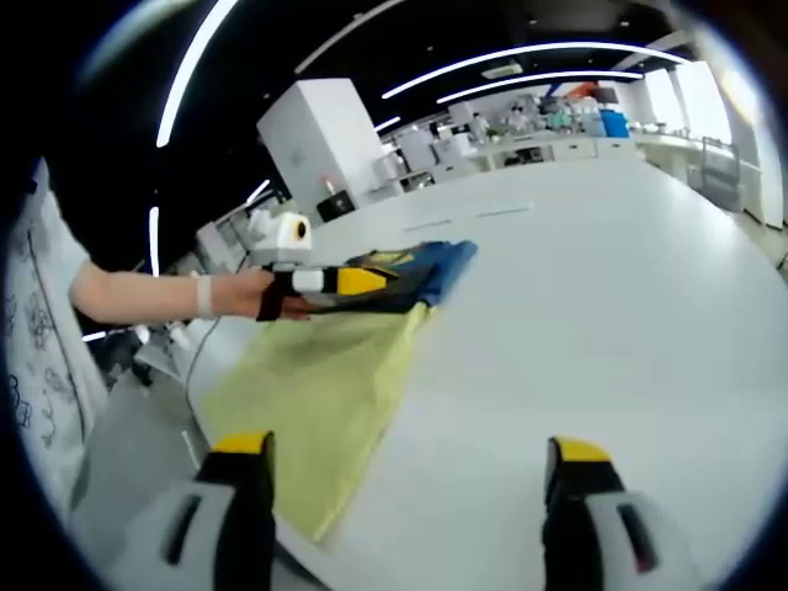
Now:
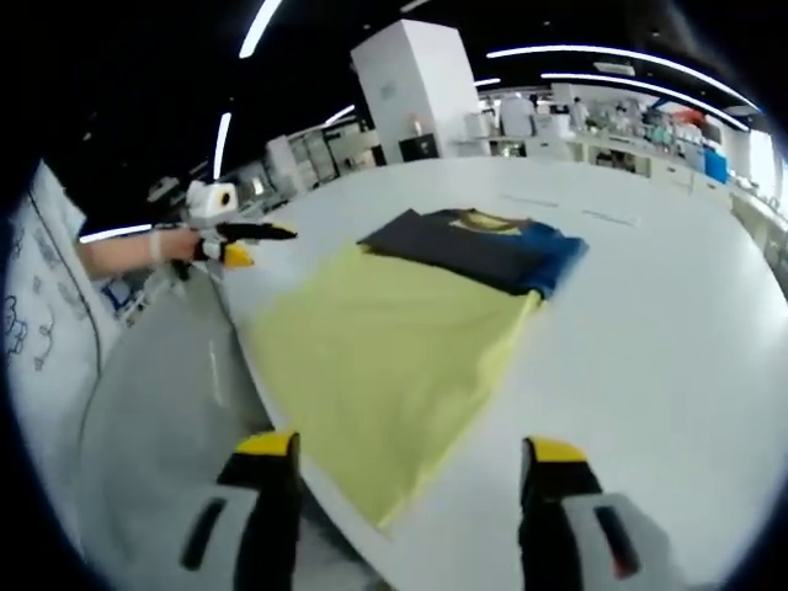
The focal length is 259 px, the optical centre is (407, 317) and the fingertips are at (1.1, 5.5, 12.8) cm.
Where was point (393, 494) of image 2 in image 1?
[323, 508]
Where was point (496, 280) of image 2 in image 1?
[389, 305]
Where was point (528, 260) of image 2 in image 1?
[418, 278]
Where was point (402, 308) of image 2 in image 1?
[313, 355]
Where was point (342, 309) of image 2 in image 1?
[269, 370]
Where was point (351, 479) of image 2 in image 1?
[289, 503]
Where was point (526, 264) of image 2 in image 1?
[416, 282]
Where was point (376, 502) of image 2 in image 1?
[310, 519]
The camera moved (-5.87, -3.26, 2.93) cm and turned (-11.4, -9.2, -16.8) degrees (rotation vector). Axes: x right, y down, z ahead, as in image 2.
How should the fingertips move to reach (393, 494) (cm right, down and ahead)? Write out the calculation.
Same point in image 1: (323, 508)
Lens distortion: large, but it mostly cancels out here
With the camera's turn undone = (323, 508) rotated by (11.4, 9.2, 16.8) degrees = (336, 411)
Disparity in y = 411 - 494 = -83 px
Pixels from centre = 411 - 317 = 94 px
Depth = (focal length * move down - pixels from centre * move ahead) / disparity = (259 * (-3.26) - 94 * 2.93) / (-83) = (-844.34 - 275.42) / (-83) = -1119.76 / (-83) = 13.5 cm
Right of the camera ~ -0.9 cm
Down from the camera ~ 11.1 cm
From the fingertips = (right, down, depth) - fingertips = (-0.9, 11.1, 13.5) - (1.1, 5.5, 12.8) = (-2.0, 5.6, 0.7) cm
Would closing now pinch that exact spot? no
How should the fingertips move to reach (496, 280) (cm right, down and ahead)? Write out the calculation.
Same point in image 1: (389, 305)
Lens distortion: too large to triangulate
Estimated depth ~ 27.5 cm
Right of the camera ~ 10.0 cm
Down from the camera ~ -4.2 cm
From the fingertips = (right, down, depth) - fingertips = (10.0, -4.2, 27.5) - (1.1, 5.5, 12.8) = (8.9, -9.7, 14.7) cm
Would closing now pinch that exact spot? no
